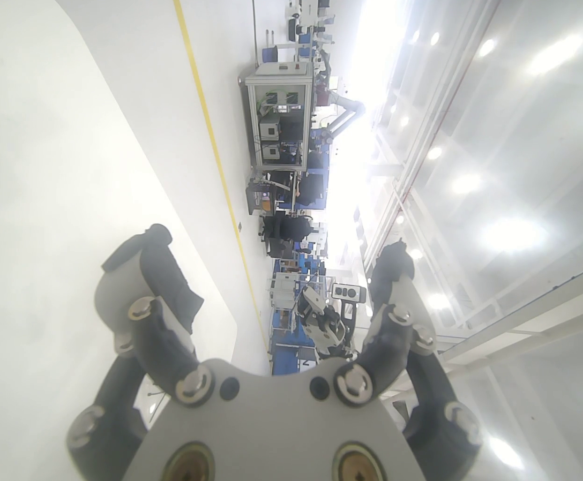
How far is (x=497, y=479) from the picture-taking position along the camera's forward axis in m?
3.343

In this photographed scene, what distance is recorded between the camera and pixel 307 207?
4021 millimetres

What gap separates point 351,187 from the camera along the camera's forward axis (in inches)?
225.00

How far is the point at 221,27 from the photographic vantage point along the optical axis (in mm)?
2003

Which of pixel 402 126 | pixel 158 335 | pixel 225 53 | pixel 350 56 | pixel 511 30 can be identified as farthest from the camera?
pixel 402 126

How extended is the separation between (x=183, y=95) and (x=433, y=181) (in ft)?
17.607

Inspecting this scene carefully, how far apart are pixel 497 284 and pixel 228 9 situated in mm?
5448

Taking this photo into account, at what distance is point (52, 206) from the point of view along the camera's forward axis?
0.665 feet

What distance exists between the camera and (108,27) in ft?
2.932

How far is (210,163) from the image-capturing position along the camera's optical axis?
6.393 ft

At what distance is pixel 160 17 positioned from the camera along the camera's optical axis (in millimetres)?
1203

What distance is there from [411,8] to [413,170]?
3332 millimetres

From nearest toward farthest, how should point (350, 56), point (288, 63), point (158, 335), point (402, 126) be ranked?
point (158, 335) < point (288, 63) < point (350, 56) < point (402, 126)

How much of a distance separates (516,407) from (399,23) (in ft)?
24.742

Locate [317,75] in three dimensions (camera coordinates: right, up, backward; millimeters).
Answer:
(415, 2693, -3427)

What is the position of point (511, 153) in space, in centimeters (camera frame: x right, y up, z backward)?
(345.9, 137.5, -350.6)

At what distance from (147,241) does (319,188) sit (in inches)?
150.62

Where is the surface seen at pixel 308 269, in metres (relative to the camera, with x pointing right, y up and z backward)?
(0.471, -0.843, -6.141)

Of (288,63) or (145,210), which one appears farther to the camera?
(288,63)

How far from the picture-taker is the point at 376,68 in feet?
17.179

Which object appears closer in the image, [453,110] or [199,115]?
[199,115]

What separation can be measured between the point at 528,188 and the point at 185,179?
4.673 metres

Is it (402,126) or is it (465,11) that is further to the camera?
(402,126)
